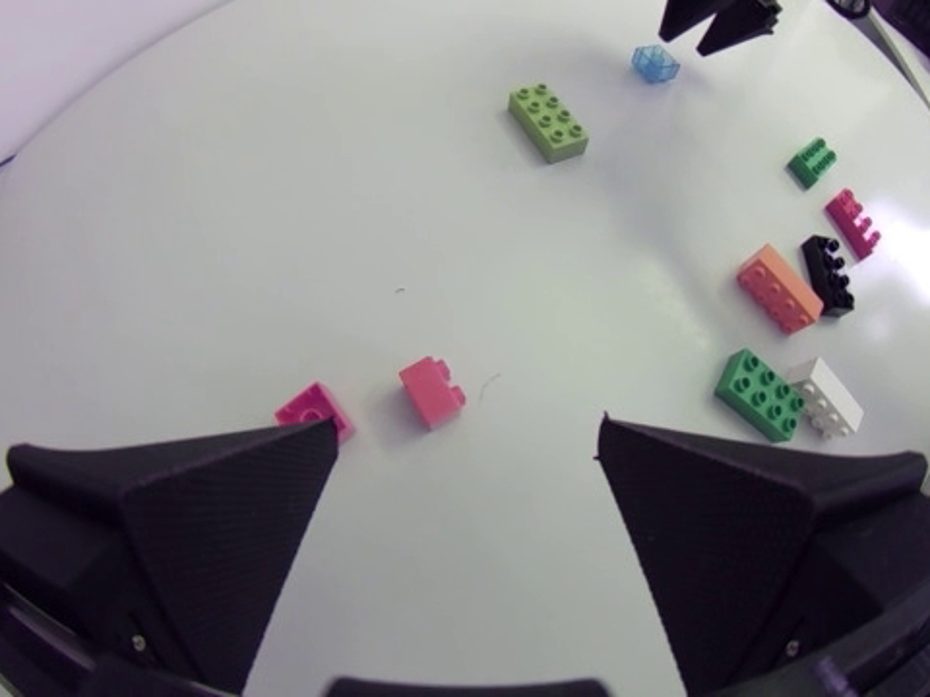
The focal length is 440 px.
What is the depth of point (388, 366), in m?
0.251
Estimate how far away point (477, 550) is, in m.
0.217
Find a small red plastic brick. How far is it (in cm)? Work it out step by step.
Pixel: (438, 399)
Opposite edges: (416, 363), (450, 418)
Span in the image = √((450 − 416)² + (418 − 363)²) = 65 px
Actual span ≈ 3.2 cm
Distance = focal length × actual span / span in the image = 440 × 3.2 / 65 = 21.7 cm
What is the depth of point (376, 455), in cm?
23.4
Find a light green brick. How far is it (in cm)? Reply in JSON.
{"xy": [555, 132], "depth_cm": 28.3}
